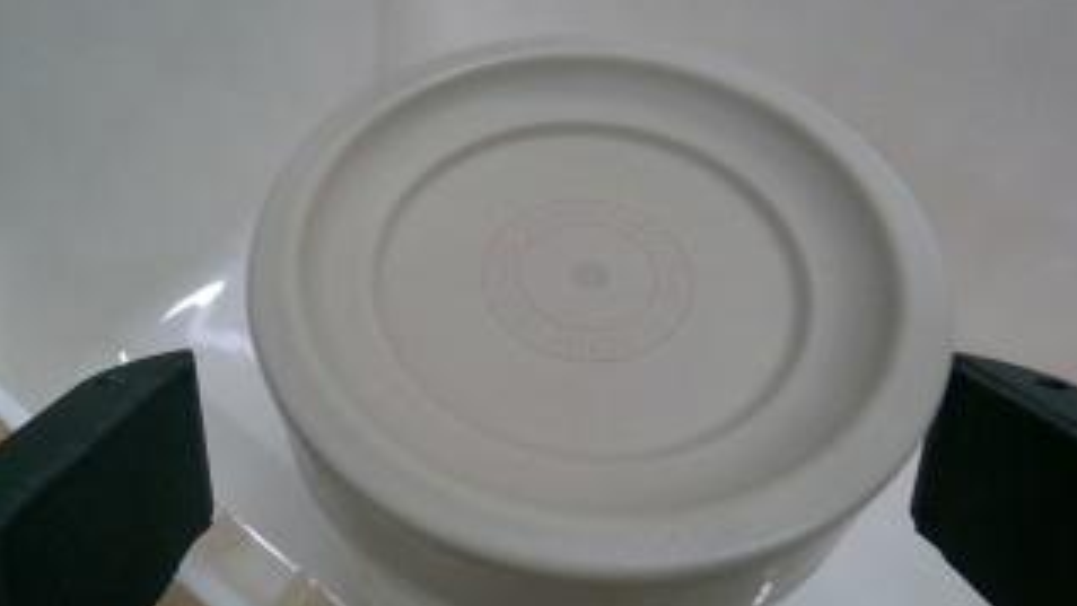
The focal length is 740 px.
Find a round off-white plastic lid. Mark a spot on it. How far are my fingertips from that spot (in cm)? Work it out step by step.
Where the fingertips would meet: pixel (551, 377), depth ≈ 11.2 cm
Round off-white plastic lid: pixel (601, 296), depth ≈ 8.8 cm
Ahead = object depth - fingertip depth = 8.8 - 11.2 = -2.4 cm
Right of the fingertips ≈ 0.4 cm
Down from the fingertips ≈ -1.1 cm
Distance = sqrt(ahead^2 + right^2 + down^2) = sqrt((-2.4)^2 + 0.4^2 + (-1.1)^2) = 2.7 cm
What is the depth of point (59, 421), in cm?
7.1
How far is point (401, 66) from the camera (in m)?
0.205
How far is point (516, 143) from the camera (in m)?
0.103
